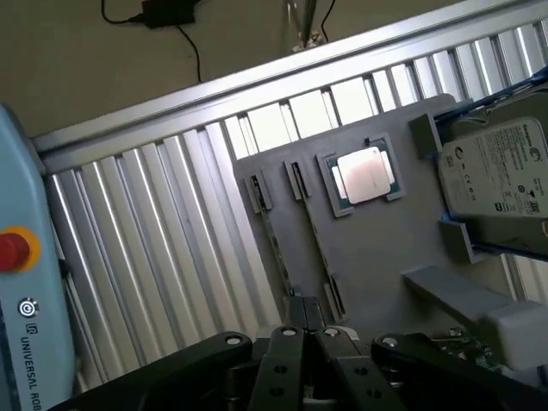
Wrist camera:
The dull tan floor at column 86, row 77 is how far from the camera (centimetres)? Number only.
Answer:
114.8
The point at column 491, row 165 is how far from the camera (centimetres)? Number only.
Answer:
22.5
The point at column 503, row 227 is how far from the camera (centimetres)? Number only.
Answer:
23.4
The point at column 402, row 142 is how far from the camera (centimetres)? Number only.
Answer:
30.1
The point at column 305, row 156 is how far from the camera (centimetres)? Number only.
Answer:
30.2
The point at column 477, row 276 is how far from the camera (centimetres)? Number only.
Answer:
30.4
